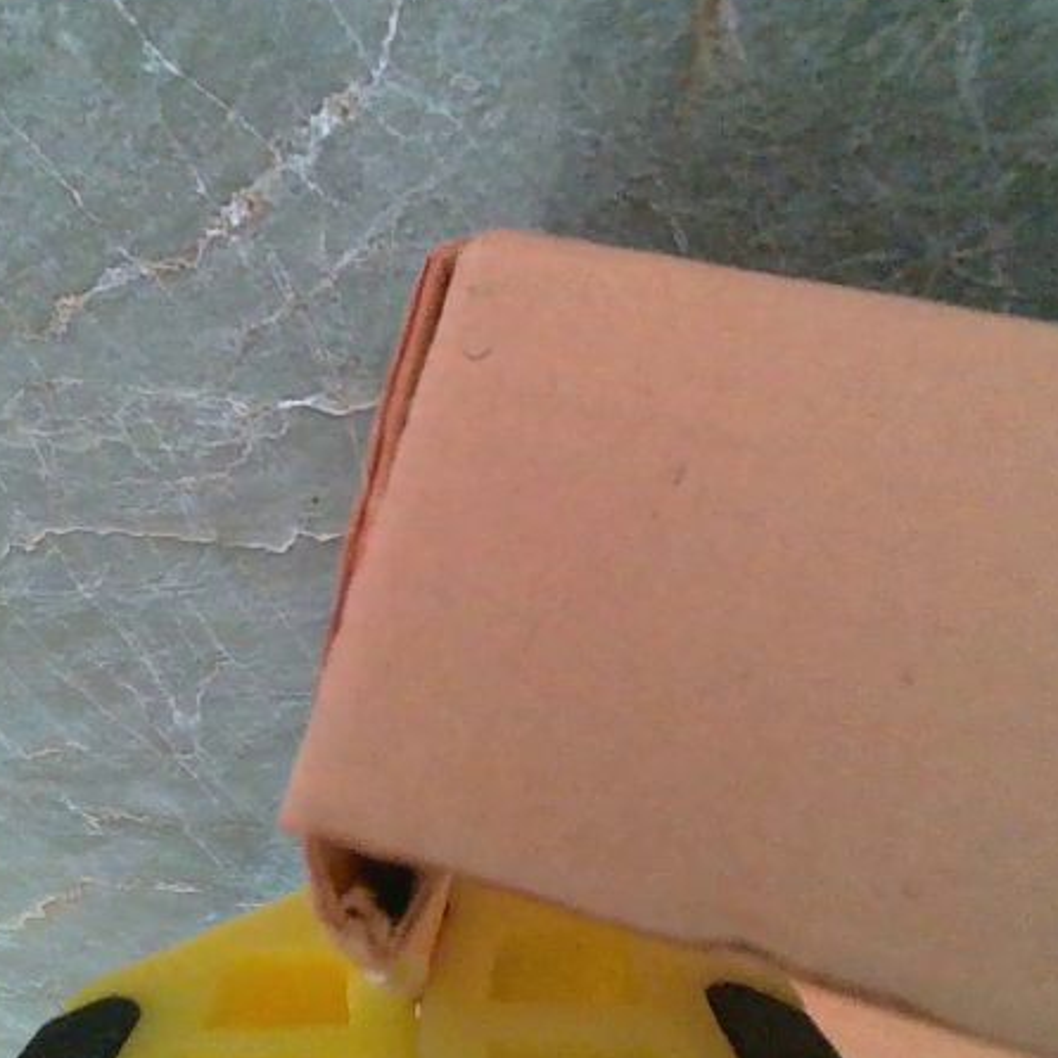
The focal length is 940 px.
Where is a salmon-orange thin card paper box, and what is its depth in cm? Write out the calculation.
Location: (760, 629)
Edge pixels: (734, 942), (829, 289)
Span in the image = √((829 - 734)² + (942 - 289)²) = 660 px
Real span ≈ 3.7 cm
Depth = focal length · real span / span in the image = 940 · 3.7 / 660 = 5.3 cm
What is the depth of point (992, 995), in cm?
4.7
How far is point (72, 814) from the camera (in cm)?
21.6
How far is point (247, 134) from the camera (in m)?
0.100
